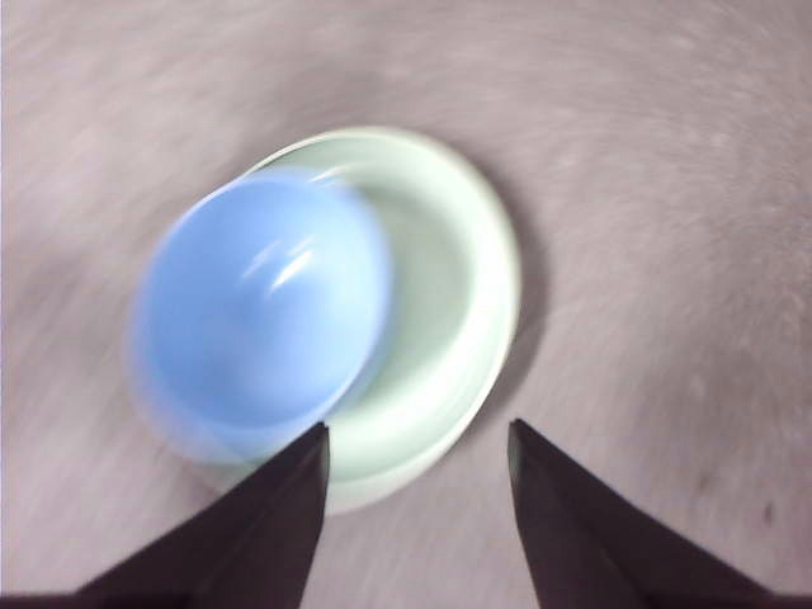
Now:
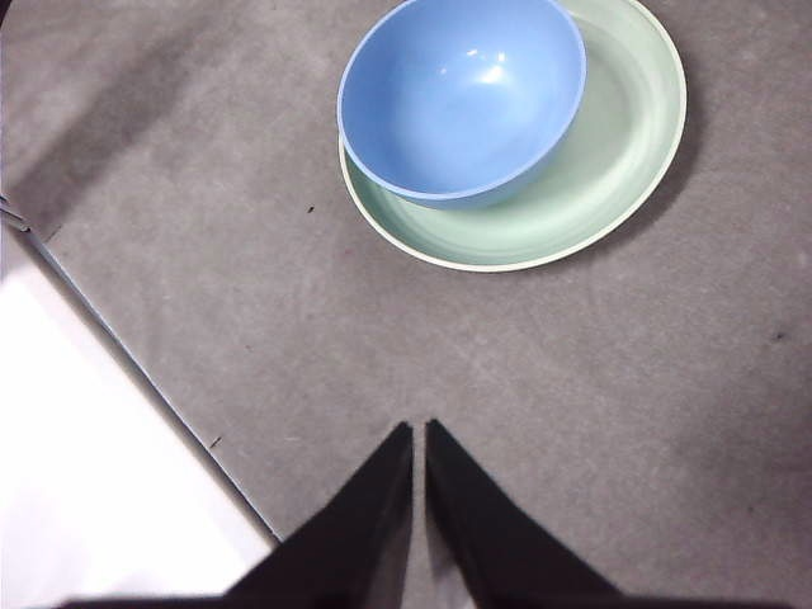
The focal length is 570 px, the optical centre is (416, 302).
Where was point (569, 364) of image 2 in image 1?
[481, 590]
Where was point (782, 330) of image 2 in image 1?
[703, 483]
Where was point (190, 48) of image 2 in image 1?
[7, 304]
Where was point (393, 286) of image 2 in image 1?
hidden
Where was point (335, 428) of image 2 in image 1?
out of view
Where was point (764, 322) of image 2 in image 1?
[680, 478]
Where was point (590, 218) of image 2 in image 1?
[453, 401]
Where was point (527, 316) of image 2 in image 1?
[420, 537]
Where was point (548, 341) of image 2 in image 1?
[451, 565]
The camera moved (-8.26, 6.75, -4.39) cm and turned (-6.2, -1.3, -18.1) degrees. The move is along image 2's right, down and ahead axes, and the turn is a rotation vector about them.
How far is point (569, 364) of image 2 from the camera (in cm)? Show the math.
Same point in image 1: (481, 590)
Lens distortion: small
Corrected for the turn = (481, 590) rotated by (6.2, 1.3, 18.1) degrees = (411, 525)
Disparity in y = 525 - 364 = 161 px
Pixels from centre = 525 - 302 = 223 px
Depth = (focal length * move down - pixels from centre * move ahead) / disparity = (570 * 6.75 - 223 * (-4.39)) / 161 = (3847.5 - (-978.97)) / 161 = 4826.47 / 161 = 30.0 cm
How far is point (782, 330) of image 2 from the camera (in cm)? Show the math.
Same point in image 1: (703, 483)
Lens distortion: small
Corrected for the turn = (703, 483) rotated by (6.2, 1.3, 18.1) degrees = (649, 499)
Disparity in y = 499 - 330 = 169 px
Pixels from centre = 499 - 302 = 197 px
Depth = (focal length * move down - pixels from centre * move ahead) / disparity = (570 * 6.75 - 197 * (-4.39)) / 169 = (3847.5 - (-864.83)) / 169 = 4712.33 / 169 = 27.9 cm
